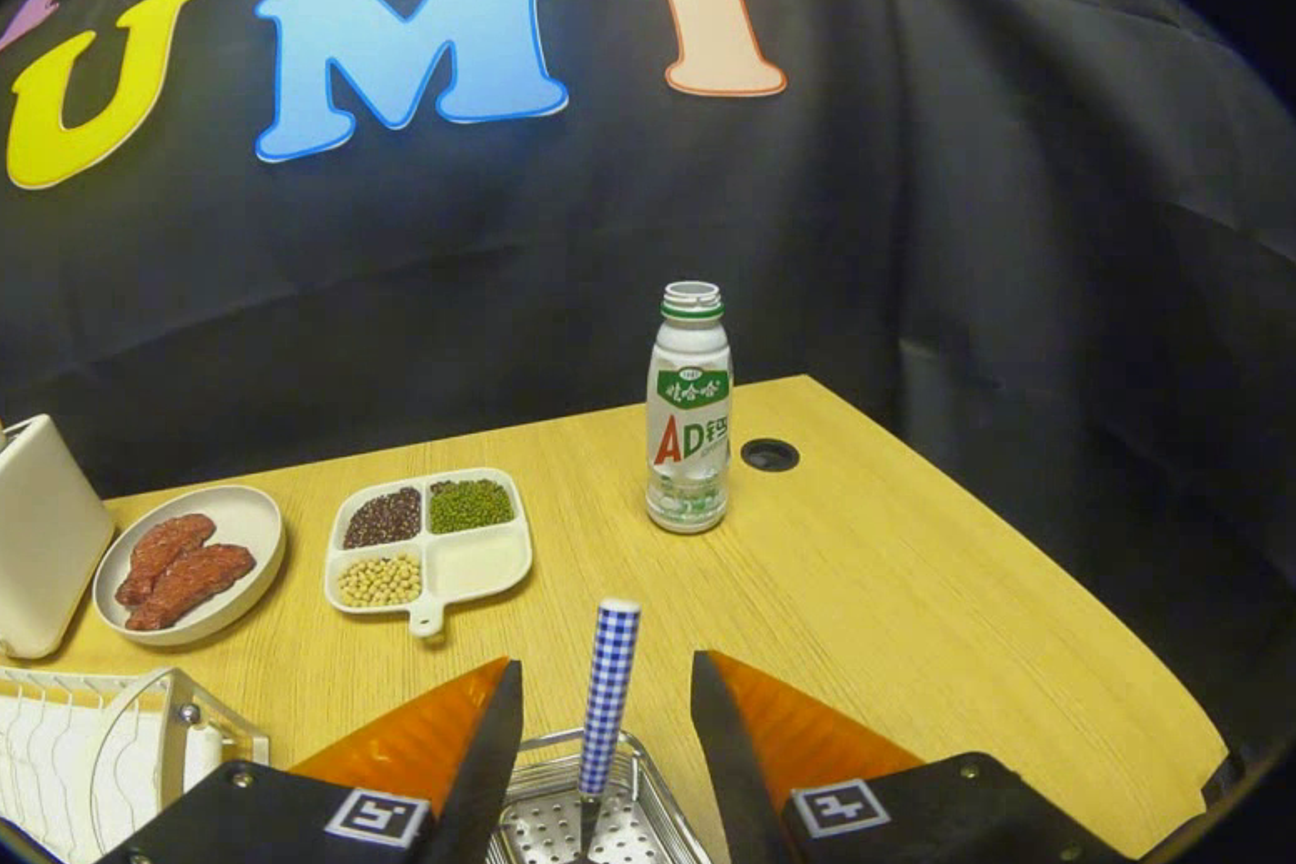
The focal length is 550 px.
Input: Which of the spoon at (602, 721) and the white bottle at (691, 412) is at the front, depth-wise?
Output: spoon
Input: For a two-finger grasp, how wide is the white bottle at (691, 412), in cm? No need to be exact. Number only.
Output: 5
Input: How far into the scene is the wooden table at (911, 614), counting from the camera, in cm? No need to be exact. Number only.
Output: 28
